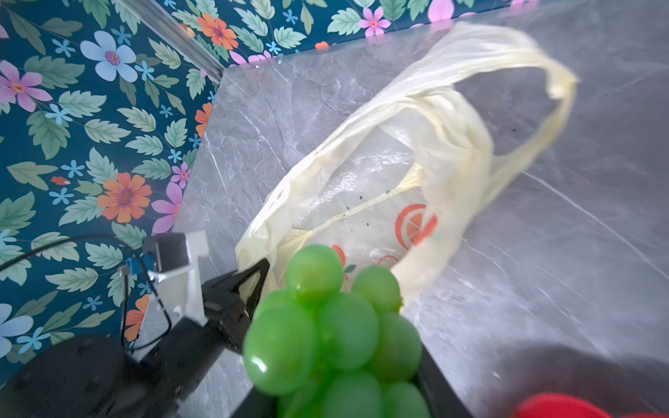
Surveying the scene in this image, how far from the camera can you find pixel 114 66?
1.636 ft

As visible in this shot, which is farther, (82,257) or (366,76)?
(82,257)

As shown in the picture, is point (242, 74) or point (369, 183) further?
point (242, 74)

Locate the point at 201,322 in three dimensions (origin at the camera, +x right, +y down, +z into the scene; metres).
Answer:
(-0.144, 0.111, 0.236)

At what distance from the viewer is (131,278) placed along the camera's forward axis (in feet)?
1.77

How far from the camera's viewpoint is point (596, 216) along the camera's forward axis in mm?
264

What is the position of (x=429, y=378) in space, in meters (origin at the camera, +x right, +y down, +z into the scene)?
(0.025, 0.048, 0.069)

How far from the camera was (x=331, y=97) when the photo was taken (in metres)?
0.46

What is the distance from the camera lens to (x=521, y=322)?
0.27 meters

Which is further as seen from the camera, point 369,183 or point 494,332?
point 369,183

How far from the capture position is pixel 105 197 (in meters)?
0.51

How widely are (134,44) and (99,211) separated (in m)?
0.35

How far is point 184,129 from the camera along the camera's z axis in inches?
24.96

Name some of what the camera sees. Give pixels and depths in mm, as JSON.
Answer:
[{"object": "bag", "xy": [361, 188], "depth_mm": 385}]

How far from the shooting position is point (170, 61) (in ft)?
1.93

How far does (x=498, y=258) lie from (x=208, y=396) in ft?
1.64

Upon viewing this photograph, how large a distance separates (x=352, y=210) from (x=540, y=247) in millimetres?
244

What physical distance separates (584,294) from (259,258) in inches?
14.74
